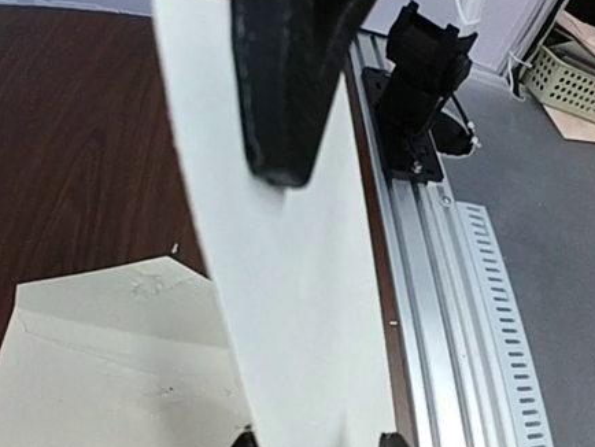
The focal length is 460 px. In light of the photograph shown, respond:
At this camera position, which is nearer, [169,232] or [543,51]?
[169,232]

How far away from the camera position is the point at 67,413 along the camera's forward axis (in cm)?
25.7

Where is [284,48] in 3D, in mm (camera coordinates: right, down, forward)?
(-2, -24, 61)

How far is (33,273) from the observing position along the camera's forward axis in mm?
311

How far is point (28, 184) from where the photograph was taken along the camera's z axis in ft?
1.170

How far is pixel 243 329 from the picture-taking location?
0.065m

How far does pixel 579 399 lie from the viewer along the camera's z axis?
1.146 feet

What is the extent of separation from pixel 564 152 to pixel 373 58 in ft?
1.047

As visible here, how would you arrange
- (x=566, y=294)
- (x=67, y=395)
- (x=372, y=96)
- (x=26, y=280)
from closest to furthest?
(x=67, y=395), (x=26, y=280), (x=566, y=294), (x=372, y=96)

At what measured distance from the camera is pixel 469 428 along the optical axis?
1.032 ft

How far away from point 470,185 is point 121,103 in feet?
1.283

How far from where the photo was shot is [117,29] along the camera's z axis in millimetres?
530

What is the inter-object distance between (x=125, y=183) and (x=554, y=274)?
0.437m

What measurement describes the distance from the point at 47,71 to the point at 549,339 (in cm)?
59.5

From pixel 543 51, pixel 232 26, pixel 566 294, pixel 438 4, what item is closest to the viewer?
pixel 232 26

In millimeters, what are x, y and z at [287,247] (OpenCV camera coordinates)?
(-2, 4, 82)

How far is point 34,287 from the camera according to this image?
303 millimetres

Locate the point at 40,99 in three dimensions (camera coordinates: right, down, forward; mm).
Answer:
(-271, -128, 423)

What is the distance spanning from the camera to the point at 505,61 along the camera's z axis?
0.687 meters

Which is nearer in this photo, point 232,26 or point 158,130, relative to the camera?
point 232,26

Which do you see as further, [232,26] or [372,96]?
[372,96]

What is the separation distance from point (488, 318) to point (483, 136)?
0.279 m
